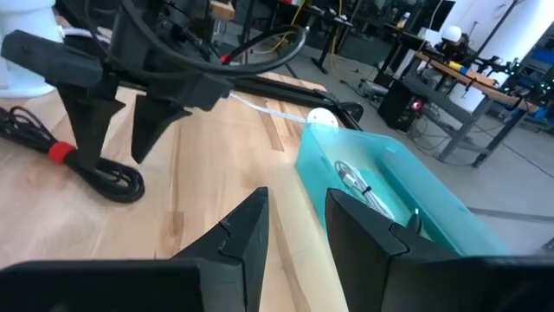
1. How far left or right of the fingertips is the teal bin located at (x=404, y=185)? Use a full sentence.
The sideways correction needed to align the end effector with the teal bin located at (x=404, y=185) is 19.3 centimetres to the right.
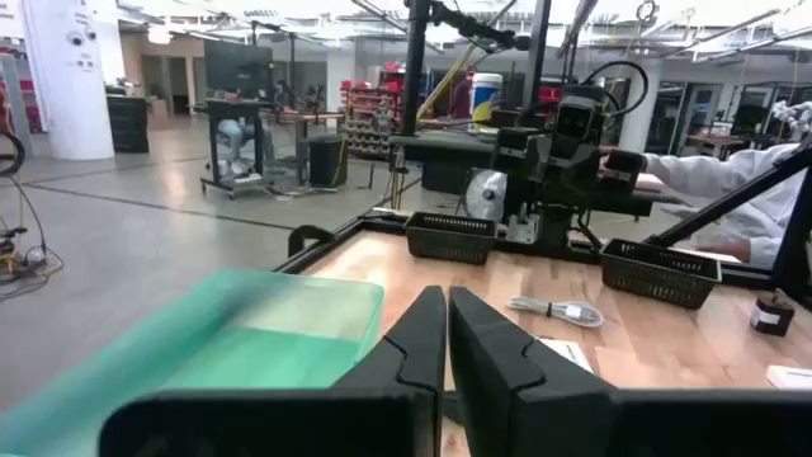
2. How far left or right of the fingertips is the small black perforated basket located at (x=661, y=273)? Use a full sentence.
The sideways correction needed to align the end effector with the small black perforated basket located at (x=661, y=273) is 27.3 centimetres to the right.
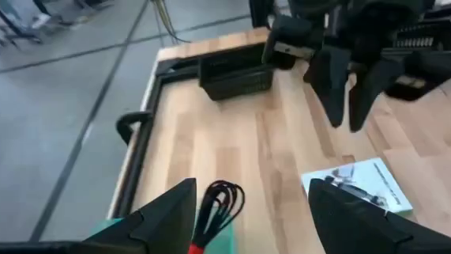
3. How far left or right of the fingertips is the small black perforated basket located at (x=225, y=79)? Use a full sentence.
The sideways correction needed to align the end effector with the small black perforated basket located at (x=225, y=79) is 2.2 centimetres to the left.
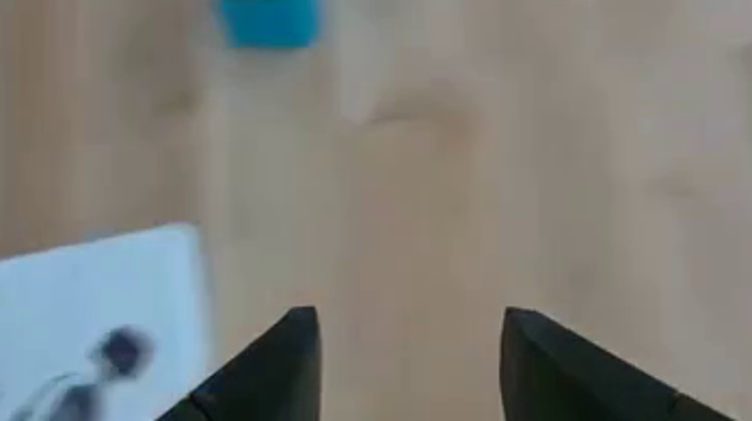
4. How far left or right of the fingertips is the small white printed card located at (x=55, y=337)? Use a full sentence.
The sideways correction needed to align the end effector with the small white printed card located at (x=55, y=337) is 9.8 centimetres to the left.
